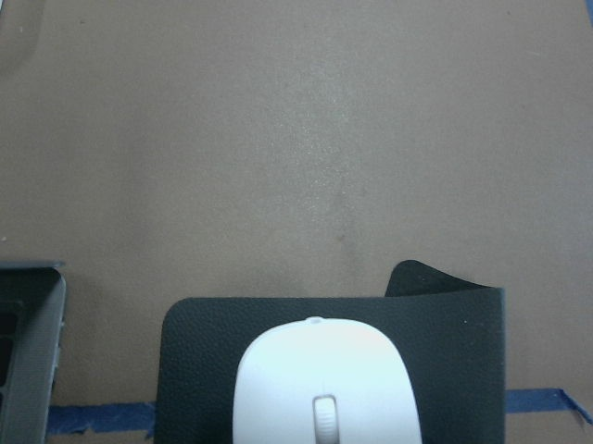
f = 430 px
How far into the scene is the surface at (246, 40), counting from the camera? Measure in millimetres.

235 mm from the camera.

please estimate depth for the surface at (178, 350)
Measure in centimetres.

The depth is 17.3 cm.

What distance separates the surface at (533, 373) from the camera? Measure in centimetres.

I'd say 20.1 cm.

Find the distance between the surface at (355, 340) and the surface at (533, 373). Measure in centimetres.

Around 11.3 cm, point to point.

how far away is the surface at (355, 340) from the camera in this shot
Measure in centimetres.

Roughly 14.2 cm from the viewpoint.

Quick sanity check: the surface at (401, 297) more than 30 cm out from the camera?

no

